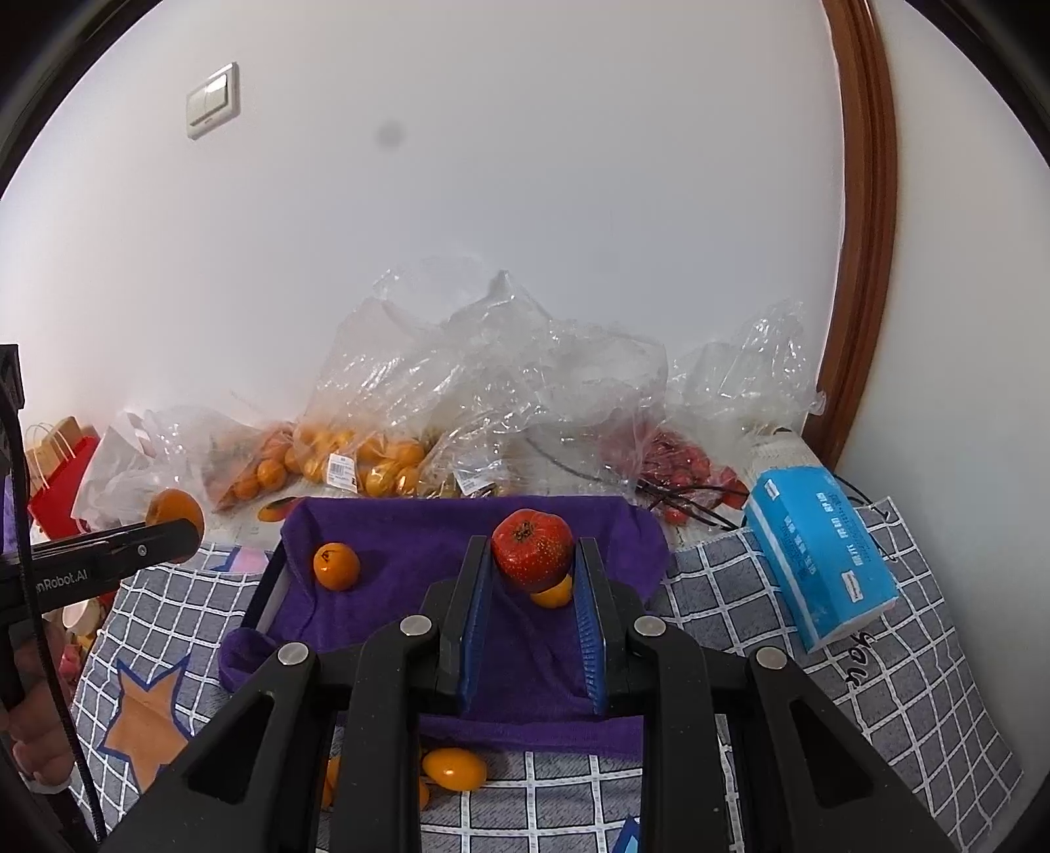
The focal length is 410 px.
Based on real dimensions, which is larger, the red fruit at (531, 550) or the small orange at (336, 566)?
1: the small orange
2: the red fruit
=> 1
Which side of the red fruit at (531, 550) is the small orange at (336, 566) on in the image, left or right?
1: right
2: left
=> 2
Would you say the red fruit at (531, 550) is farther from the viewer than the small orange at (336, 566), or closer to the viewer?
1: closer
2: farther
=> 1
